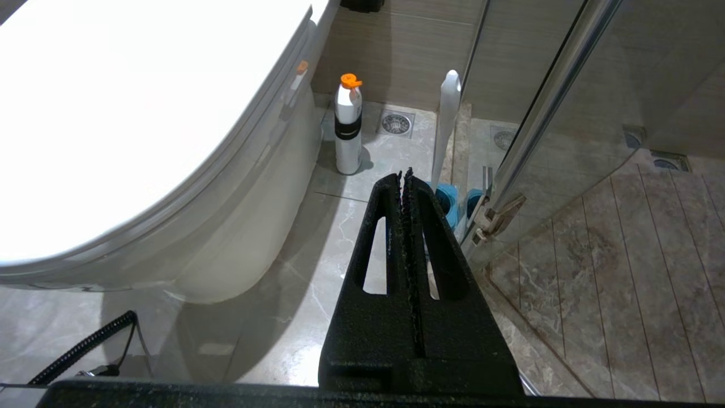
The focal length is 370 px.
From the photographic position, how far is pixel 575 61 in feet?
0.938

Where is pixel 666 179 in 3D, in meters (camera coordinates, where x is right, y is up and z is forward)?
(0.727, 0.057, 0.851)

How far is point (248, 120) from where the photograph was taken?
0.404 metres

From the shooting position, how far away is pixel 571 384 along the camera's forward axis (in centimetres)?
58.1

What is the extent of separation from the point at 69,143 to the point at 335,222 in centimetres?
47.6

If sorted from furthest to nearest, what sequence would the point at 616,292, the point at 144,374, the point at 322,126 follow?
1. the point at 322,126
2. the point at 616,292
3. the point at 144,374

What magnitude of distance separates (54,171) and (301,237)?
1.446 feet

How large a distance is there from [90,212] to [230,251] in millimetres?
249

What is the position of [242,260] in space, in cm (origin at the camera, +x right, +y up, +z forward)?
(-19.9, -9.5, 61.1)

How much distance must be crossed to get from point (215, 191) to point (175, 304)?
1.252 ft

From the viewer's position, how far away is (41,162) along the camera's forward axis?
35.9 cm

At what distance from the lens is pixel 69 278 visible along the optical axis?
333 mm

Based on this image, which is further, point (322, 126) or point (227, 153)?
point (322, 126)

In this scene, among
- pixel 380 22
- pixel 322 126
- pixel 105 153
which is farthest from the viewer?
pixel 322 126

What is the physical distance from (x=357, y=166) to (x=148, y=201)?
53.4cm

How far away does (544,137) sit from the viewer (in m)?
0.345

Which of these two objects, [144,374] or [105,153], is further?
[144,374]

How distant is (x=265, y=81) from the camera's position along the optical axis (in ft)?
1.388

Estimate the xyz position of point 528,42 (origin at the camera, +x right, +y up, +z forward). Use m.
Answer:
(0.338, 0.326, 0.728)

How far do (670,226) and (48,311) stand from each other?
125.3cm

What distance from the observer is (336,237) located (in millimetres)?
750

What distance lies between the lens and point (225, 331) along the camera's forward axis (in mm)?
636

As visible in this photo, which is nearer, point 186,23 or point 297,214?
point 186,23
